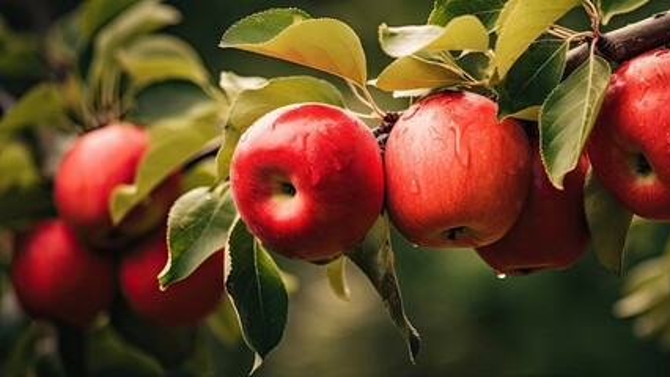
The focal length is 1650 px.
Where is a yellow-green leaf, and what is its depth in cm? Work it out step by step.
Location: (301, 41)
Opposite edges: (231, 25), (365, 57)
Size in pixels = sqrt((365 - 231)**2 + (57 - 25)**2) = 138 px
True size ~ 6.4 cm
Depth = focal length * true size / size in pixels = 1650 * 6.4 / 138 = 76.5 cm
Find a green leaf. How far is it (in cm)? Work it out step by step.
Location: (255, 292)
Opposite edges: (239, 220), (260, 365)
Size in pixels = sqrt((260 - 239)**2 + (365 - 220)**2) = 147 px
True size ~ 7.0 cm
Depth = focal length * true size / size in pixels = 1650 * 7.0 / 147 = 78.6 cm
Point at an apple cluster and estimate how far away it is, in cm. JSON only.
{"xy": [494, 167], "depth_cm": 74.0}
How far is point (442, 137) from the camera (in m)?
0.743
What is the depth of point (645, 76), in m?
0.733
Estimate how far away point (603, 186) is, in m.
0.766
